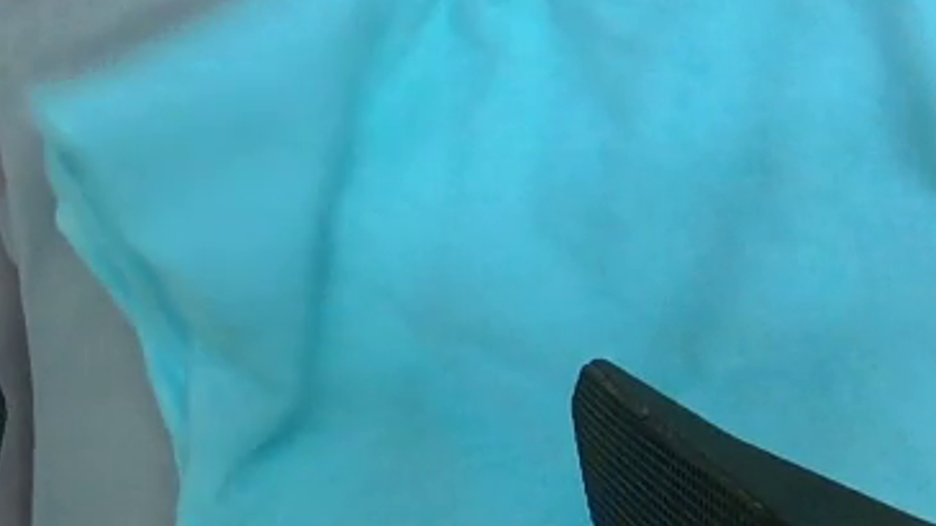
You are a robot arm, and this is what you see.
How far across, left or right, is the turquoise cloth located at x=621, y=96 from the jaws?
right: 7.5 centimeters
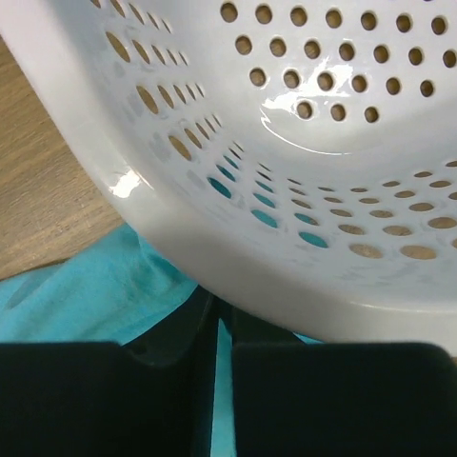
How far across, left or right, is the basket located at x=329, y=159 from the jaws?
right: 3.9 centimeters
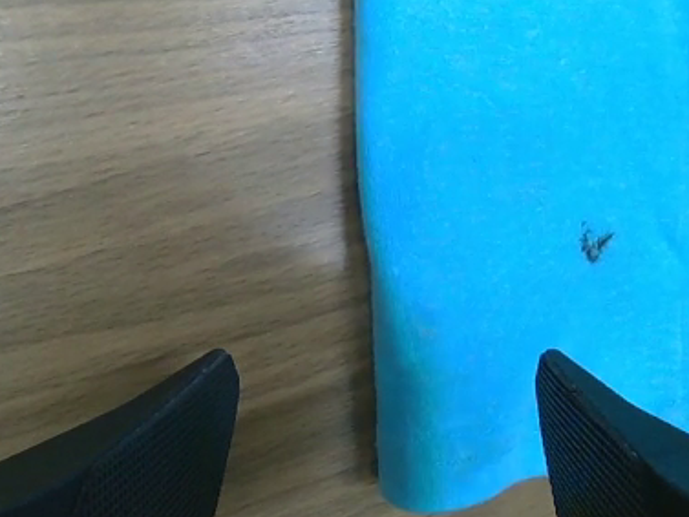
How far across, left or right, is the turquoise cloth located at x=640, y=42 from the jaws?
right: 7.1 centimeters
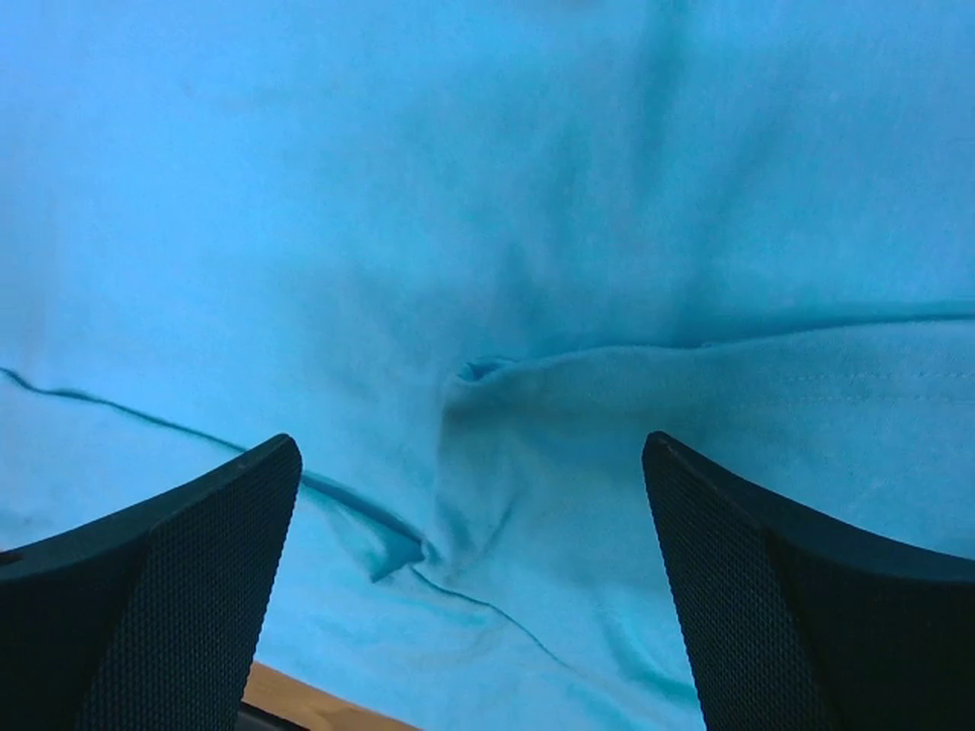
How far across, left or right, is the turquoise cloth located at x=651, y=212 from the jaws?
right: 4.4 centimeters
